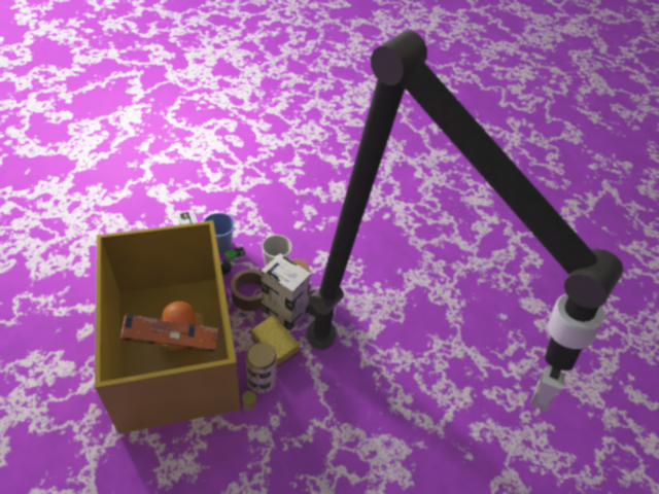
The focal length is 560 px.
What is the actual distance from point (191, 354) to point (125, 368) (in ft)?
0.492

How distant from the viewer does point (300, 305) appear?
136.7 cm

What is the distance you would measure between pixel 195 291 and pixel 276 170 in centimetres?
51.6

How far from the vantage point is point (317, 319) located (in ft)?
4.300

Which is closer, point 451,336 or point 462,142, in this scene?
point 462,142

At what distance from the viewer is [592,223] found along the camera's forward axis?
1744mm

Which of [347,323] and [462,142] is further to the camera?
[347,323]

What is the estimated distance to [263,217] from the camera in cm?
164.4

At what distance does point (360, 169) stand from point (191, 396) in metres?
0.599

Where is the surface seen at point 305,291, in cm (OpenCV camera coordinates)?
(-5.8, 10.7, 134.8)

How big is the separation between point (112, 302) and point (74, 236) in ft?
1.123

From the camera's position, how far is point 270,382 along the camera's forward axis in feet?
4.143

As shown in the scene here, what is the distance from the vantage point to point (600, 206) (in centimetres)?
179.9

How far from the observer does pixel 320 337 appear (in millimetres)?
1358

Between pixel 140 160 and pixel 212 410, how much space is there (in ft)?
2.905

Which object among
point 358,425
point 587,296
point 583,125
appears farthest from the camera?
point 583,125

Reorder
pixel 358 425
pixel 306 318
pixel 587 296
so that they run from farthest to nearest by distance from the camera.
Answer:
pixel 306 318 > pixel 358 425 > pixel 587 296

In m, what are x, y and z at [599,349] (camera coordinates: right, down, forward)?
(0.695, 0.263, 1.448)

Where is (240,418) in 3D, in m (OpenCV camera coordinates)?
(-0.198, 0.380, 1.250)

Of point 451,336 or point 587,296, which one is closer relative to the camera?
point 587,296

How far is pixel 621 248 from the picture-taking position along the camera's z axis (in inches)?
66.39

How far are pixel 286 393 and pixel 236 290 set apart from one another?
0.289 meters

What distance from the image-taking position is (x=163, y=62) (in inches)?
82.99
